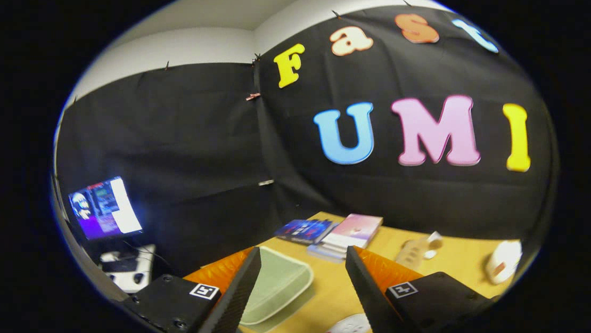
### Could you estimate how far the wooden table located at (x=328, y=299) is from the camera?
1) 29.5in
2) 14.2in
2

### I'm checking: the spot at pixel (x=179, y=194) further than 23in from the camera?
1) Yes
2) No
1

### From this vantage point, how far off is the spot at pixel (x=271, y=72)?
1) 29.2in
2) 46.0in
2

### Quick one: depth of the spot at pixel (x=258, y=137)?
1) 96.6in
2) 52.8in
2

